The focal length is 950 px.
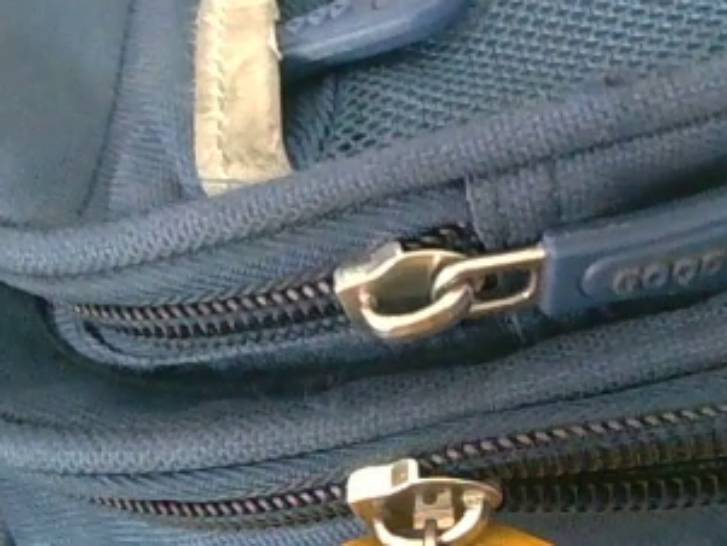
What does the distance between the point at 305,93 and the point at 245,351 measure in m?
0.030

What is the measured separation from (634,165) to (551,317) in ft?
0.060

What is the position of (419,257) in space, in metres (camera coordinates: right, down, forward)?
(0.006, -0.002, 0.092)

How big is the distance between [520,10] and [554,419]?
4.4 centimetres

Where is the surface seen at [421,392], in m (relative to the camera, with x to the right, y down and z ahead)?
(0.006, 0.012, 0.099)

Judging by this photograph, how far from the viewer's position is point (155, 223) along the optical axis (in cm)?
9.8

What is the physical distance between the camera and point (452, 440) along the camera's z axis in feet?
0.322

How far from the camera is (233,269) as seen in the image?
98mm

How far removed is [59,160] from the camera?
0.379ft

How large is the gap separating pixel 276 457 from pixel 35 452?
0.027m

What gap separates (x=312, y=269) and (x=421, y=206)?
1.3 cm

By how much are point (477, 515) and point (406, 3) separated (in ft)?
0.178

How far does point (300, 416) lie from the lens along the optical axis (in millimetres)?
100

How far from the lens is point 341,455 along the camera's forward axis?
0.328ft

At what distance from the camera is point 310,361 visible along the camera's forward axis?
104mm

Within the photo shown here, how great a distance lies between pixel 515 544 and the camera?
85 mm

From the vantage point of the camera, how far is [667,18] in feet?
0.305

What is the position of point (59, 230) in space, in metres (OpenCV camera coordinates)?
(-0.033, -0.005, 0.105)
